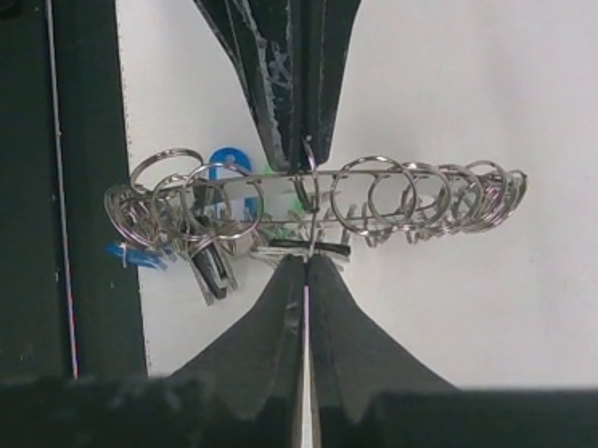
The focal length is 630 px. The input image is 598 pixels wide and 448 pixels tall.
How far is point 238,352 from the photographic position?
9.0cm

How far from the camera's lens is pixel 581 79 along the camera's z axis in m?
0.364

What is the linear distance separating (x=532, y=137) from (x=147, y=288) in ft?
0.752

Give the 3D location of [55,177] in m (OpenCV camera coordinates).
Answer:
(-0.125, -0.024, 0.322)

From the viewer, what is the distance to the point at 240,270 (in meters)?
0.328

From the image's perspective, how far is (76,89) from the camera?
0.334 m

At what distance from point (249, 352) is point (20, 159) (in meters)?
0.271

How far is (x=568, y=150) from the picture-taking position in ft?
1.167

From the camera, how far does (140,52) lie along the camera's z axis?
1.113 feet

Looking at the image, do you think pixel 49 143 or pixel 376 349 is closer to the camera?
pixel 376 349

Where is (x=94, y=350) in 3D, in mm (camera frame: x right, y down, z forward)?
(-102, 63, 316)

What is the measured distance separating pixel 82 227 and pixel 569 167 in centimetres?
27.0

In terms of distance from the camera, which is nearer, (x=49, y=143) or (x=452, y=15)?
(x=49, y=143)

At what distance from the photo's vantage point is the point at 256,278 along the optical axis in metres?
0.330

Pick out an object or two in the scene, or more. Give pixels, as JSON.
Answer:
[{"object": "keyring", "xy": [423, 190]}]

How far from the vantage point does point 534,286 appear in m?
0.341

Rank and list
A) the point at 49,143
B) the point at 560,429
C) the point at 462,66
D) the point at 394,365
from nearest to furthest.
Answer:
1. the point at 560,429
2. the point at 394,365
3. the point at 49,143
4. the point at 462,66

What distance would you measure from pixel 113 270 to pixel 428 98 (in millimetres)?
195
